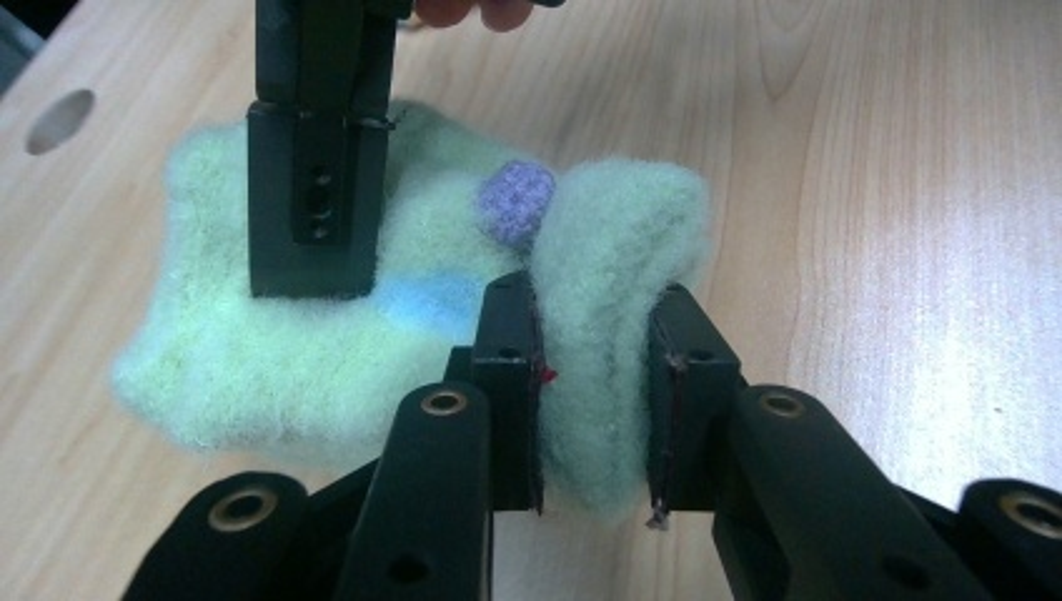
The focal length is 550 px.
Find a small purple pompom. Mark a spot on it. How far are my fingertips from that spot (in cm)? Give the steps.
Where the fingertips would meet: pixel (577, 337), depth ≈ 11.4 cm
Small purple pompom: pixel (517, 189), depth ≈ 9.3 cm
Forward = object depth − fingertip depth = 9.3 − 11.4 = -2.1 cm
Right of the fingertips ≈ -1.2 cm
Down from the fingertips ≈ -2.7 cm
Total distance = √(forward² + right² + down²) = √((-2.1)² + (-1.2)² + (-2.7)²) = 3.6 cm
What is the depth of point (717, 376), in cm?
7.3
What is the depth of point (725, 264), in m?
0.15
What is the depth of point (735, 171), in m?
0.17
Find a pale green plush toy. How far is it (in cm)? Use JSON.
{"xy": [274, 376], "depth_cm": 8.9}
